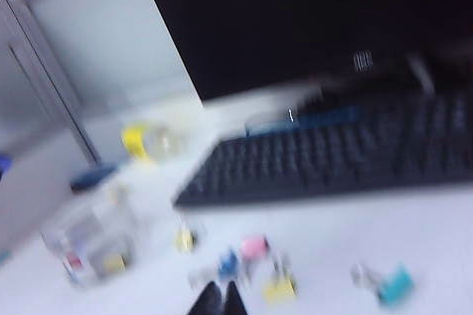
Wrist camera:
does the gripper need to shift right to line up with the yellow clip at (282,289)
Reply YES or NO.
YES
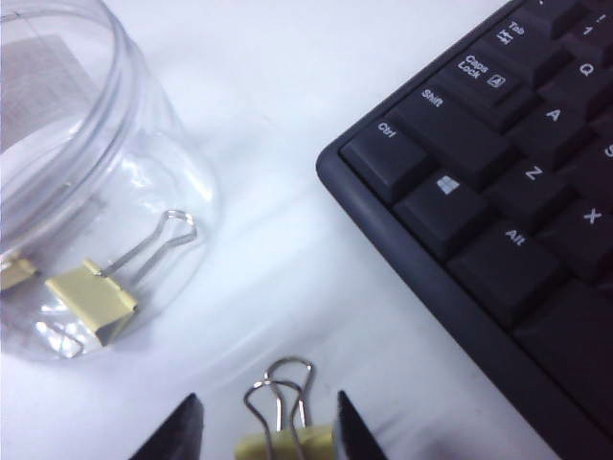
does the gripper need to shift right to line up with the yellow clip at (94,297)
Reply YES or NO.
NO
